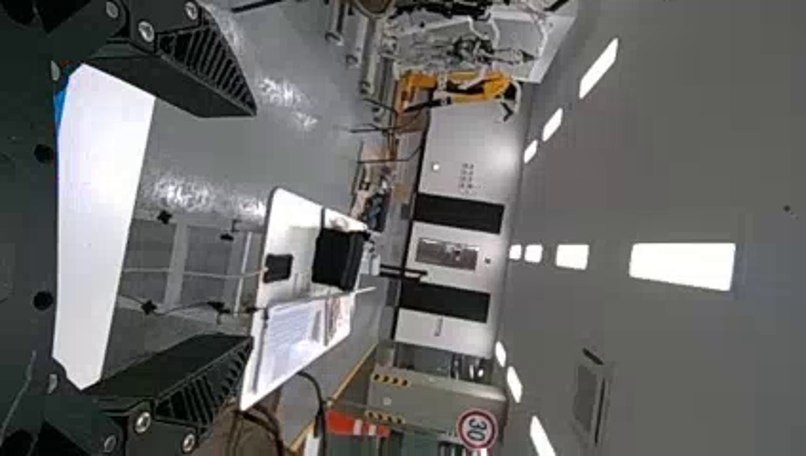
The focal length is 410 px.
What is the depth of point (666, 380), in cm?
268.2
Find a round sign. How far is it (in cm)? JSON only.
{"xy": [478, 426], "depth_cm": 451.5}
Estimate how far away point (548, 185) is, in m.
7.13
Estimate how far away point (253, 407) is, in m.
1.65
